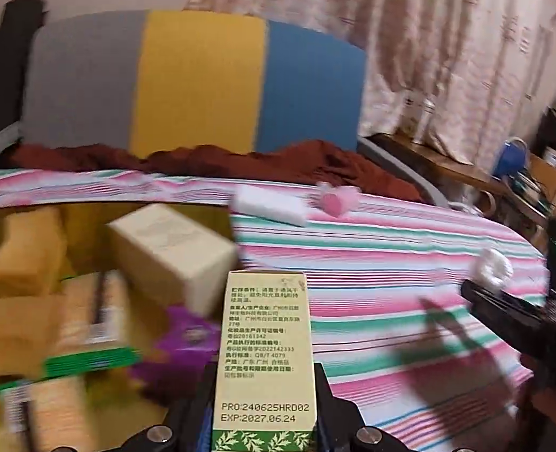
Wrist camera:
Which is closest to the camera between the spot at pixel (346,319) and the tall cream printed carton at (264,366)? tall cream printed carton at (264,366)
Which of these is closer to the viewer: the spot at pixel (183,119) or the spot at pixel (444,203)? spot at pixel (444,203)
Length of the straight line joining the spot at pixel (179,76) and the tall cream printed carton at (264,366) in centimetres? Digits only. 97.4
I want to know how far the spot at pixel (450,62) is from the camera. I need it in centimetres. Digits only. 114.7
What is the direct line distance between the spot at pixel (346,319) and the spot at pixel (450,62) in centimetres? Digits only. 136.7
Guess how far the spot at pixel (487,297) is from the lens. I need it in centimetres. Digits only. 22.2
What's the distance from my viewpoint to the spot at pixel (179,76) in centimetres? Digits only. 88.1
